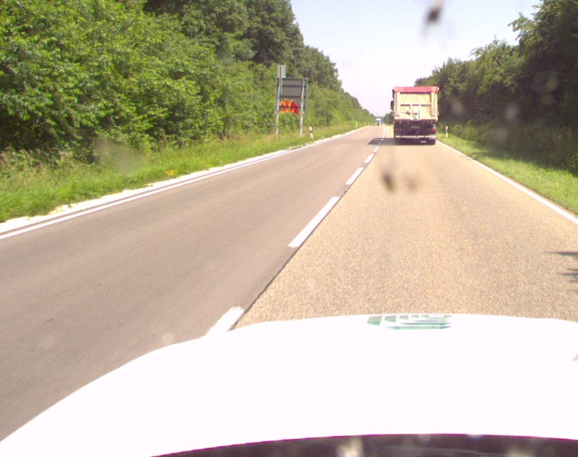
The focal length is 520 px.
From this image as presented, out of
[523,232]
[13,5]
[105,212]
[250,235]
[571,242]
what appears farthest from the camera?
[13,5]

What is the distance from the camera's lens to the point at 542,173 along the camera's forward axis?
12.4 meters

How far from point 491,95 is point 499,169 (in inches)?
931

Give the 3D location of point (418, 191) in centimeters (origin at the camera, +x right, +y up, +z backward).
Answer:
(274, 73, -1079)

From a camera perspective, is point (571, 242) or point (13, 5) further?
point (13, 5)

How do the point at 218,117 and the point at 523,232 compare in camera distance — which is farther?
the point at 218,117

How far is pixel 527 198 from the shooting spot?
9349mm

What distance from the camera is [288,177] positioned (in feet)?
46.0

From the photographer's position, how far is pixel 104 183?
40.5 ft

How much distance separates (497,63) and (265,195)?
104 ft

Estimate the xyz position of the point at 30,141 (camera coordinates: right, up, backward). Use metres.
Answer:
(-7.13, 2.60, -16.62)

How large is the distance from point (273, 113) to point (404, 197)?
29.7 meters

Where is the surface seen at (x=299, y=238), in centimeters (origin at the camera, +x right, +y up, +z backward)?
(18, -11, -705)

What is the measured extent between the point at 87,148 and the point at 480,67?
112 feet

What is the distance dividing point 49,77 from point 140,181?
17.7ft

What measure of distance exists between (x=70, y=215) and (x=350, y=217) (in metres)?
4.48

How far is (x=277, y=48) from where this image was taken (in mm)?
68136

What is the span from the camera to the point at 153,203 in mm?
10422

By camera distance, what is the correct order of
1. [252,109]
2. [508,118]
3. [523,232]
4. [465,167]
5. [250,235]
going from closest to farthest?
[523,232]
[250,235]
[465,167]
[508,118]
[252,109]

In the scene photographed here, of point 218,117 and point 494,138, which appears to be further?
point 218,117

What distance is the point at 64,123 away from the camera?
16.3 meters

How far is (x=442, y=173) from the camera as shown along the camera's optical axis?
1420 cm

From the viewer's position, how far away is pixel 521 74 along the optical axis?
2773 centimetres
